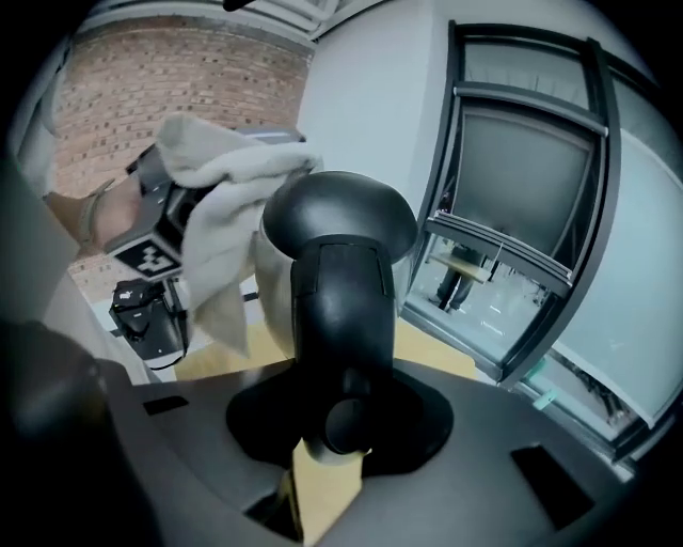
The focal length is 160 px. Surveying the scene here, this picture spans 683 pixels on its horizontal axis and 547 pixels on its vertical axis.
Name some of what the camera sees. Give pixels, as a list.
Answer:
- cloth [224,213]

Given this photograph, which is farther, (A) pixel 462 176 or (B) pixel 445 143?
(A) pixel 462 176

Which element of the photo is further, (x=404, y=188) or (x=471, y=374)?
(x=404, y=188)

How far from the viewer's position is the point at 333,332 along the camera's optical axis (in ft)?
0.246

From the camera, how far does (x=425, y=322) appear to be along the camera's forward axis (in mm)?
1021

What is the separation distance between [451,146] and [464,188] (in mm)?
310

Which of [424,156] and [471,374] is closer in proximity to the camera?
[471,374]

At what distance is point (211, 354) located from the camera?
31.2 cm

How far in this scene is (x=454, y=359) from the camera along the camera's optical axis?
411mm

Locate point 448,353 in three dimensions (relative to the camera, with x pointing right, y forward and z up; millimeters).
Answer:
(339, 433, -252)

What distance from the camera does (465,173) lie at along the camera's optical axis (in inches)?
31.01

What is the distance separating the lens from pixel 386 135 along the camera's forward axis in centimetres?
62.6

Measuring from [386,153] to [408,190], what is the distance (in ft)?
0.703

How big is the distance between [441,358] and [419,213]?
29.62 inches

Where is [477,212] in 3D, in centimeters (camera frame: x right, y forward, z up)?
(87.1, 82.6, 40.2)

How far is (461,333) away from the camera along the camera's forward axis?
3.078ft

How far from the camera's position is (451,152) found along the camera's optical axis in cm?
65.4

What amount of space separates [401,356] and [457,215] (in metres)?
1.043
